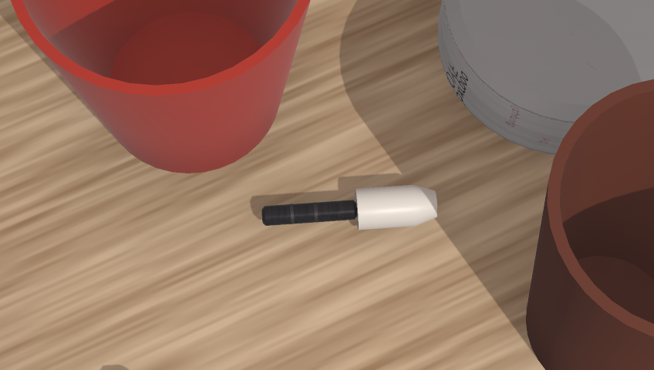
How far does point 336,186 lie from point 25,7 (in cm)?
12.3

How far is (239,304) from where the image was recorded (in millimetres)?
425

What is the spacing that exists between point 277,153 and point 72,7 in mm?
82

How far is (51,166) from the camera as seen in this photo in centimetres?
44.1

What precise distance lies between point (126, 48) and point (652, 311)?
19.1 cm

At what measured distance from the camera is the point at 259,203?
0.437 meters

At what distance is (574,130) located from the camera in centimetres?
33.0

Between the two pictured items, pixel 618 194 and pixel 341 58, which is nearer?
pixel 618 194

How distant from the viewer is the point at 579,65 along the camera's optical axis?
0.416 meters

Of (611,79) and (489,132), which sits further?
(489,132)

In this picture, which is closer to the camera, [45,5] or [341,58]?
[45,5]

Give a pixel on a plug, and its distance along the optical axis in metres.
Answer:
(364, 209), 0.423 metres

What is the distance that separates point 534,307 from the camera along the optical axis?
0.387 meters

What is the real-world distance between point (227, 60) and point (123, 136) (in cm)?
5.5

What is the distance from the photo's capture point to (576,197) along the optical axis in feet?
1.228

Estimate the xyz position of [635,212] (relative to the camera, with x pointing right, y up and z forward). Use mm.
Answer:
(91, -8, 397)

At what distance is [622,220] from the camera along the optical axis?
1.321 feet

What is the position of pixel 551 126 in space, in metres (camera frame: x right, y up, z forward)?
(0.070, 0.018, 0.419)
